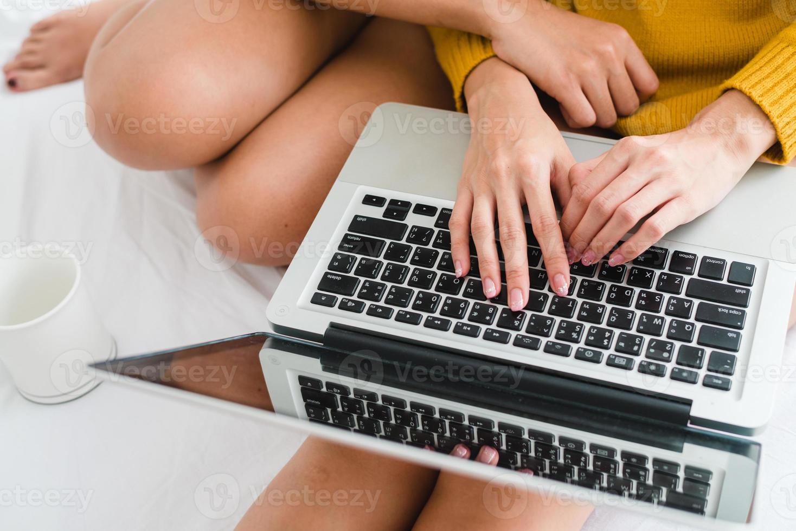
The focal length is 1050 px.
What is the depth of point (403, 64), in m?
0.905
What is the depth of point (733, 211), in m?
0.679
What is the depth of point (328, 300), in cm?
66.8
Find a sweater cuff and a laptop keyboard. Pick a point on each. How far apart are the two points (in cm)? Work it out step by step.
Sweater cuff: at (459, 57), depth ≈ 83.7 cm
Laptop keyboard: at (574, 325), depth ≈ 63.6 cm
Offset across the image ≈ 21.0 cm
Depth offset = 83.7 - 63.6 = 20.1 cm
Straight-line distance = √(offset across the image² + depth offset²) = √(21.0² + 20.1²) = 29.1 cm
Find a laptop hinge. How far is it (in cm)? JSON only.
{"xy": [515, 377], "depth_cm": 61.8}
